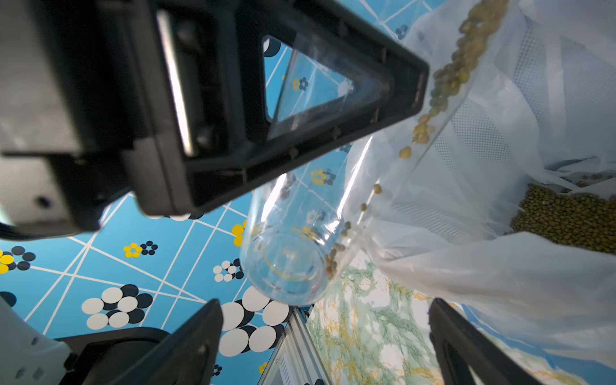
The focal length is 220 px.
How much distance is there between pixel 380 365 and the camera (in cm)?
36.9

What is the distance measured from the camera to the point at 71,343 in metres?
0.20

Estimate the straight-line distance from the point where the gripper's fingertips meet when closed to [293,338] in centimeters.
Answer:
58.5

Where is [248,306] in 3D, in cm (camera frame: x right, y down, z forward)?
(-19.3, 29.7, 57.7)

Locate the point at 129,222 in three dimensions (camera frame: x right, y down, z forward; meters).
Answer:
(-0.407, 0.068, 0.456)

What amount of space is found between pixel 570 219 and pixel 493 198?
75 mm

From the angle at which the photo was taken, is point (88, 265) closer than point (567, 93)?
No

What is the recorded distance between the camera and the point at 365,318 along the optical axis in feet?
1.42

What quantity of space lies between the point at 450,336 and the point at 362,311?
0.41 m

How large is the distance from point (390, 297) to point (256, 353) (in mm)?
438

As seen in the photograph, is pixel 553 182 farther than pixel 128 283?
No

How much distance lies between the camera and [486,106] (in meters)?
0.24

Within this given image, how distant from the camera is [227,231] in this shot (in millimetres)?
538

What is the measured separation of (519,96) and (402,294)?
325mm

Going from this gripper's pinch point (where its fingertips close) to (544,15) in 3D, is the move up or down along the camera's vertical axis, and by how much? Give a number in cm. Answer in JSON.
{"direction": "up", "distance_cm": 18.2}

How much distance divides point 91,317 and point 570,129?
853 mm

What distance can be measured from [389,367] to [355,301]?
0.423 ft

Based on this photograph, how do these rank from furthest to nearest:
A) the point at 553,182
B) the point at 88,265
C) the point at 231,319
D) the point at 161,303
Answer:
the point at 231,319
the point at 161,303
the point at 88,265
the point at 553,182

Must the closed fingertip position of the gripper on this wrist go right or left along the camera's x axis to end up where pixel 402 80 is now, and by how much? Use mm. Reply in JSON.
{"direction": "right", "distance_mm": 27}

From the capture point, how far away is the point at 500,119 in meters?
0.25

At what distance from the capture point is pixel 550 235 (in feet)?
0.86

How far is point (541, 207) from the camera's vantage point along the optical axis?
0.28 m

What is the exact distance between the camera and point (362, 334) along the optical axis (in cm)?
42.5

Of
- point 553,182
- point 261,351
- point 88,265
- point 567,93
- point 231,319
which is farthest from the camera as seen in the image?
point 261,351

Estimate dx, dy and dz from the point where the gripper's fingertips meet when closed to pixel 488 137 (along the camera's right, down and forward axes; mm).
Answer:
(202, -108, 165)

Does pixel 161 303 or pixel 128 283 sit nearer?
pixel 128 283

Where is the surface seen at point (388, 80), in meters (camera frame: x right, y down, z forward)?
(0.022, -0.032, 0.069)
